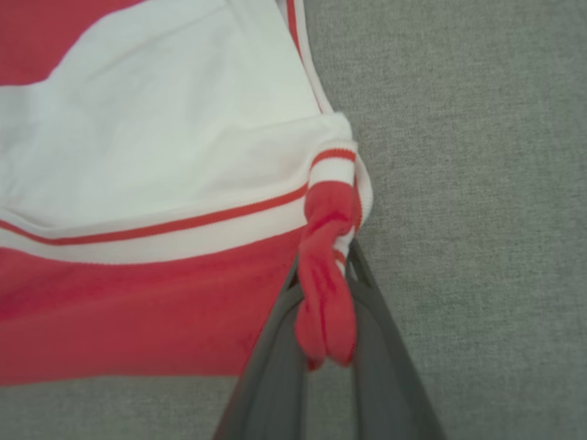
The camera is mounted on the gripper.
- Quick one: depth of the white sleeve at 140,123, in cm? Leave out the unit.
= 12.4
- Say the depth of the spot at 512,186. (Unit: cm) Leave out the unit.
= 10.9
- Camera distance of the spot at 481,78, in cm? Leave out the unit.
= 11.8
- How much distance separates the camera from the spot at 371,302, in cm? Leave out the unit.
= 7.1
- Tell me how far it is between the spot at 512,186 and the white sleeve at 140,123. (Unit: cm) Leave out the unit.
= 14.9
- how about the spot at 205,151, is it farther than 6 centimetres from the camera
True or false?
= True
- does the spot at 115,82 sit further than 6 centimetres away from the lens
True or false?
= True
